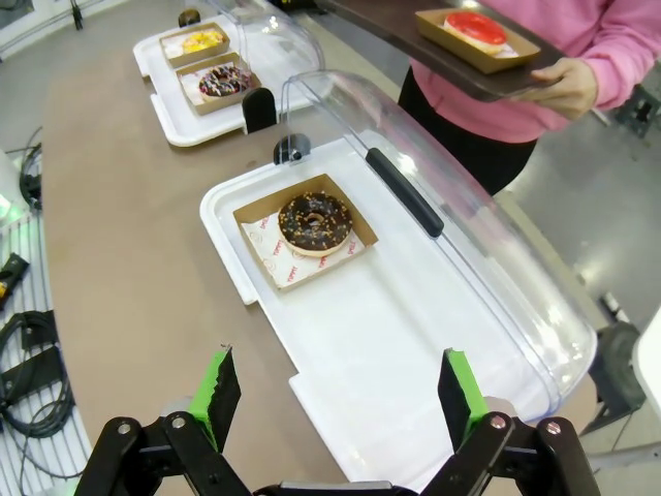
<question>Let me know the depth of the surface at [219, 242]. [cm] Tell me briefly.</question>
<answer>45.3 centimeters from the camera.</answer>
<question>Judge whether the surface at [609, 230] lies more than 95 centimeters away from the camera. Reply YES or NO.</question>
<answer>YES.</answer>
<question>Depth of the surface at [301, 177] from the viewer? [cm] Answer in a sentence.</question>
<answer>It's about 53.1 centimeters away.</answer>
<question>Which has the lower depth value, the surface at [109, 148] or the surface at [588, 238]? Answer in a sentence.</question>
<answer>I'd say the surface at [109, 148].</answer>
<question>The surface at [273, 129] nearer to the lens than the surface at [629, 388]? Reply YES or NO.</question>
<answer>YES.</answer>
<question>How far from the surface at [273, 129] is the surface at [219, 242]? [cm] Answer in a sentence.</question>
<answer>My estimate is 24.8 centimeters.</answer>
